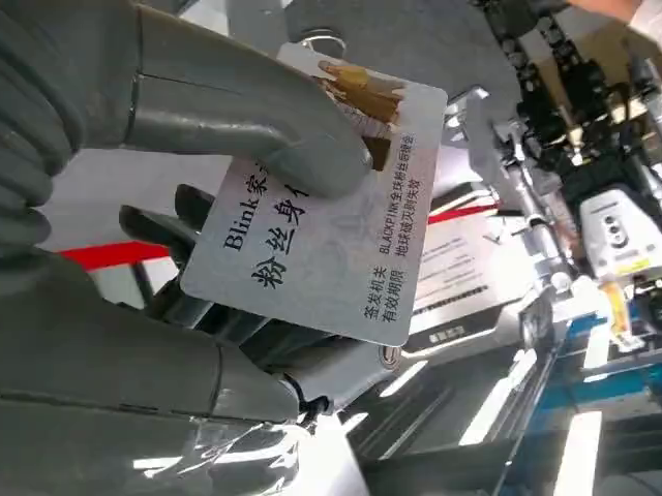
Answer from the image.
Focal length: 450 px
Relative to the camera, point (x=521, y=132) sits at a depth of 192 centimetres.
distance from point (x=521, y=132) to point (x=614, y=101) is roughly 37 centimetres
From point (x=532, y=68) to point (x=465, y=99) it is 128 centimetres.
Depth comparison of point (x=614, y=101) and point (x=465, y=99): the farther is point (x=465, y=99).
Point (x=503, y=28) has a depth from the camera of 180 centimetres.
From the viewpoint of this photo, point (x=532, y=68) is 186 centimetres away.
